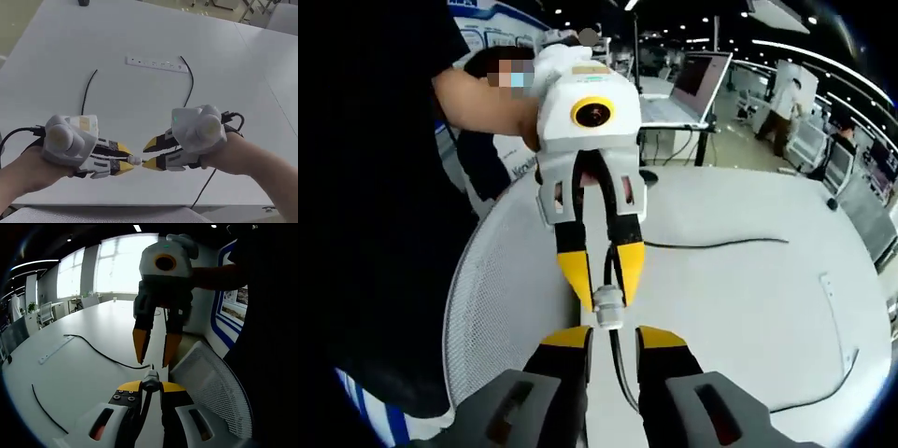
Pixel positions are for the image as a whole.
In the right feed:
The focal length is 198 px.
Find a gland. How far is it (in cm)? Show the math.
Location: (608, 307)
Edges: (594, 309), (623, 306)
Size in the image = √((623 − 594)² + (309 − 306)²) = 29 px
Physical size ≈ 2.1 cm
Depth = focal length × physical size / size in the image = 198 × 2.1 / 29 = 14.3 cm
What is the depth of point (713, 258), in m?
0.344
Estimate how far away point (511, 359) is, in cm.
19.5
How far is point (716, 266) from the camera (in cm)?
33.1
